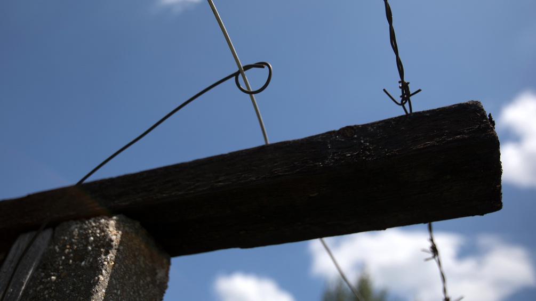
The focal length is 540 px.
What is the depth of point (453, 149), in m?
0.456
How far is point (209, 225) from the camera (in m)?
0.555
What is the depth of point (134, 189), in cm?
54.8
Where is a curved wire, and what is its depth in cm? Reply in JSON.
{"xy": [182, 105], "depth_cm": 53.7}
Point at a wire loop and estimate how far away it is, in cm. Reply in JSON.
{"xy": [255, 66], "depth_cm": 52.7}
